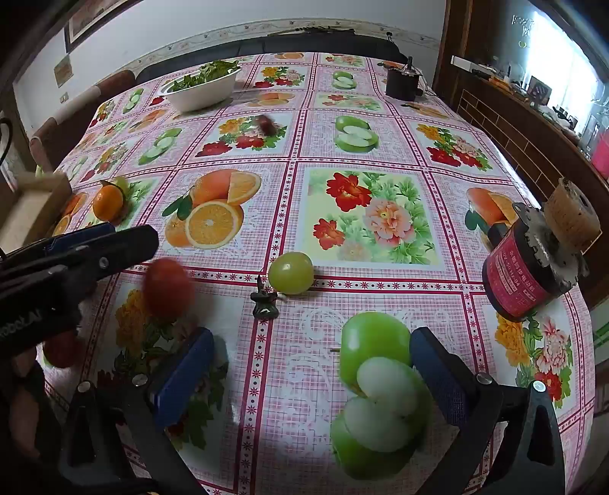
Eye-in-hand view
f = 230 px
Find the depth of the point at 377,278. Measure in inches. Leave out the unit.

5.2

How far is the point at 377,278 located from the point at 298,112, in inches? Leave out the unit.

9.6

Report the depth value at the point at 404,386. Measure in inches. Leave out the unit.

3.8

which one closer to camera, the point at 240,137 or the point at 165,195?

point at 165,195

How far is the point at 170,125 from where the picture was taken, in inches? Leave out the unit.

10.5

Give the depth of the point at 298,112 relative to the camera. Measure in inches. Leave out the unit.

10.2

Let me know the depth of the point at 223,69. Measure in inches. Leave out the unit.

10.3

